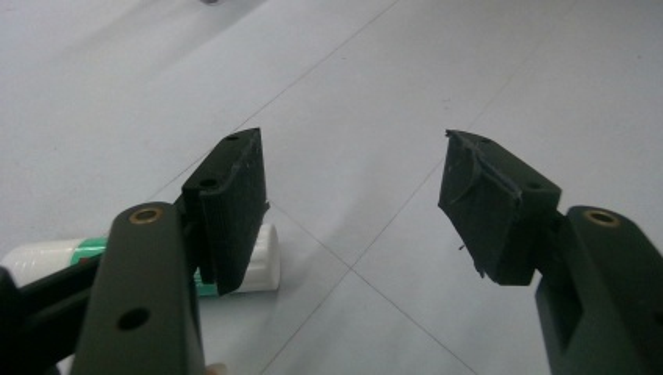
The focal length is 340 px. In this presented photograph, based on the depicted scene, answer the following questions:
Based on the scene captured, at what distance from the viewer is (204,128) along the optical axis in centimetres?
17.9

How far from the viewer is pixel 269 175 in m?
0.16

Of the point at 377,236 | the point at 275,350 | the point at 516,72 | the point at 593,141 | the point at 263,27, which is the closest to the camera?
the point at 275,350

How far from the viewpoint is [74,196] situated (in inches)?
6.32

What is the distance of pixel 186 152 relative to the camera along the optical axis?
17.1 cm

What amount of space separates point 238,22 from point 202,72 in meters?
0.05

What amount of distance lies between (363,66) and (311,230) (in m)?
0.11

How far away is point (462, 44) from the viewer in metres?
0.20

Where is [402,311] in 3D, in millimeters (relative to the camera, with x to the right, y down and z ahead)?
(27, 48, 130)

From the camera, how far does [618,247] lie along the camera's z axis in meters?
0.06

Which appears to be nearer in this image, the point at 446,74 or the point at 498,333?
the point at 498,333

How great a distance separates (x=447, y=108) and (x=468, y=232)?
0.11 meters

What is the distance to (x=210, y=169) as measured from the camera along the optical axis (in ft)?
0.28

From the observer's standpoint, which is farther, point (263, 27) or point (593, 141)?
point (263, 27)

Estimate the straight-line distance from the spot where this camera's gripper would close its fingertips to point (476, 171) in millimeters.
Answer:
39

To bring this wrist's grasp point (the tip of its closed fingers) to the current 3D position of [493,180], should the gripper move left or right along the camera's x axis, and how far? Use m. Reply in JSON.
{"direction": "right", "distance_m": 0.033}

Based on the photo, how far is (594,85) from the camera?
18.4cm

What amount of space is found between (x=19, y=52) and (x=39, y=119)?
0.07 meters

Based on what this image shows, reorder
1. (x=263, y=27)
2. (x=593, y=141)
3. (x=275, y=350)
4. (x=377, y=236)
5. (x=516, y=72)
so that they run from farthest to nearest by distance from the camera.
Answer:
1. (x=263, y=27)
2. (x=516, y=72)
3. (x=593, y=141)
4. (x=377, y=236)
5. (x=275, y=350)

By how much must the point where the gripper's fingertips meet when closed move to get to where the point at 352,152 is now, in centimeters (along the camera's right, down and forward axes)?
(0.6, -1.3, 6.0)

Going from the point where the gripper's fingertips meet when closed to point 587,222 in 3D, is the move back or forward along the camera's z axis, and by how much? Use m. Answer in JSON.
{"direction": "back", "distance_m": 0.040}

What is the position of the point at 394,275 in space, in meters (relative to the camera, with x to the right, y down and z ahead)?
(0.025, 0.036, 0.137)

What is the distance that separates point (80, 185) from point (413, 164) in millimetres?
162

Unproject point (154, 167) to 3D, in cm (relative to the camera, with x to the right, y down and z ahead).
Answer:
(-8.8, -1.0, 16.7)

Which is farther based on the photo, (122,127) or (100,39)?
(100,39)

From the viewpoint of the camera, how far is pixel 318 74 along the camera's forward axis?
0.20 m

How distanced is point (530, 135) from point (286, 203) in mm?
126
